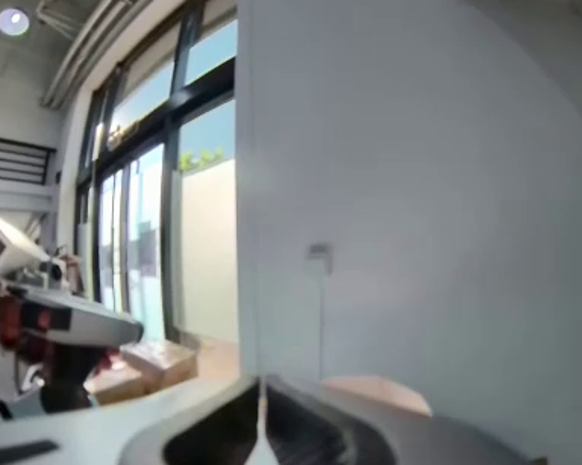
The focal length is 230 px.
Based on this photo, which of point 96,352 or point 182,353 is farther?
point 182,353

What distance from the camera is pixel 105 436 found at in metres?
0.36

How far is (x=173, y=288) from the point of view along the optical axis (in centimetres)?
153.3

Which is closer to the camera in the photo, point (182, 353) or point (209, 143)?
point (182, 353)

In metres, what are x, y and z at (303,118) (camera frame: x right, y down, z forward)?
(0.061, -0.475, 0.933)

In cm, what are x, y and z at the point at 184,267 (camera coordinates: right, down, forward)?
(-78.7, 24.5, 155.3)

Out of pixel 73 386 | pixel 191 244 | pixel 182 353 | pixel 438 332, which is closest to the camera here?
pixel 73 386

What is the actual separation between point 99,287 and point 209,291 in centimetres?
195.4

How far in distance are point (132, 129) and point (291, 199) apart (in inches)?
84.34

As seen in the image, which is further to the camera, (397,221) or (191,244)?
(191,244)

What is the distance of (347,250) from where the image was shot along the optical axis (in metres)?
0.80

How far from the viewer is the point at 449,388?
59.2 centimetres

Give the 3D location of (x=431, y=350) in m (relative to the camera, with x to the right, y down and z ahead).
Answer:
(0.473, 0.367, 0.642)

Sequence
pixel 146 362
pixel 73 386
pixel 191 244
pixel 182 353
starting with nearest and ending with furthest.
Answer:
pixel 73 386 < pixel 146 362 < pixel 182 353 < pixel 191 244

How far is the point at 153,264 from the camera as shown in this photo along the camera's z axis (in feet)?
5.50

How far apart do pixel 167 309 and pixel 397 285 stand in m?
1.58

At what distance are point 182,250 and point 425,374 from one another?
5.322ft

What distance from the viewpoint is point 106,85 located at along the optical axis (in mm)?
2866

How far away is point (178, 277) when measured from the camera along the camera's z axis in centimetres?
155.3

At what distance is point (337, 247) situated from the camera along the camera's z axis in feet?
2.67

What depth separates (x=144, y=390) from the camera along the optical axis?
81.7cm

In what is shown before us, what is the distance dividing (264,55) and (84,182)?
3.37 meters

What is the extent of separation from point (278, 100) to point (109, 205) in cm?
233.5
